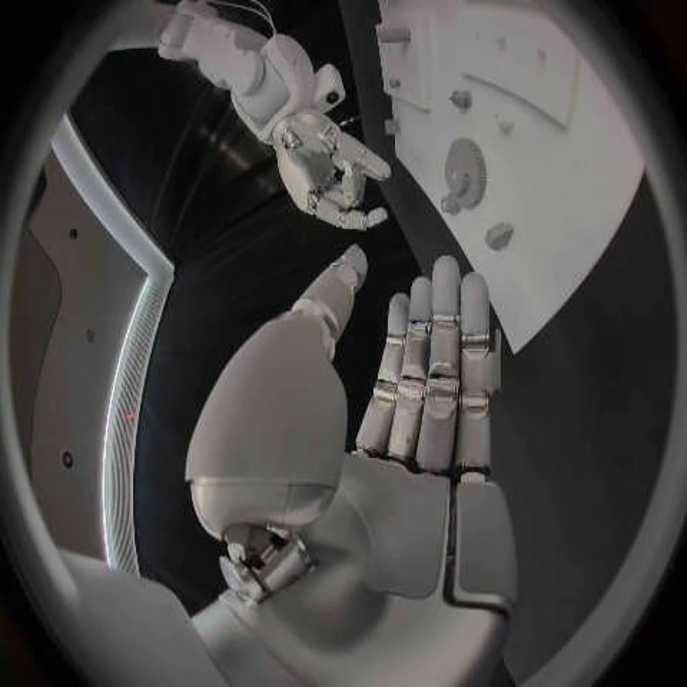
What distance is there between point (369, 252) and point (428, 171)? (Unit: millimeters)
Around 628 millimeters.
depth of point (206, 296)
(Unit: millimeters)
1058 millimeters or so.
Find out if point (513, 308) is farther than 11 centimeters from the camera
Yes.
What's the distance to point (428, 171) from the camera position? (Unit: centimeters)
Point (428, 171) sits about 23.5 centimeters away.
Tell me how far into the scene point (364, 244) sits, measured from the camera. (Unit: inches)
I'd say 34.2 inches.
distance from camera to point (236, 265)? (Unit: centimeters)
Depth: 106.9 centimeters.
